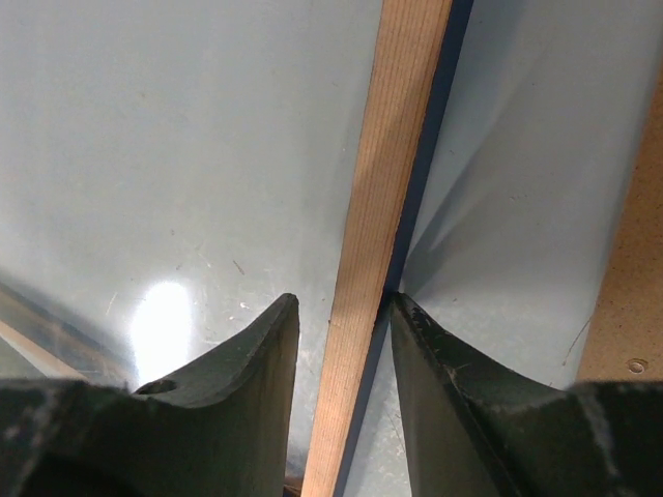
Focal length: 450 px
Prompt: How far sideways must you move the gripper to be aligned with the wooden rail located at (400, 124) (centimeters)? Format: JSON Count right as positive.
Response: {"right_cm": 1.4}

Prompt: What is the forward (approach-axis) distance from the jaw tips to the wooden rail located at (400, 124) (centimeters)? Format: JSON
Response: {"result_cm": 1.4}

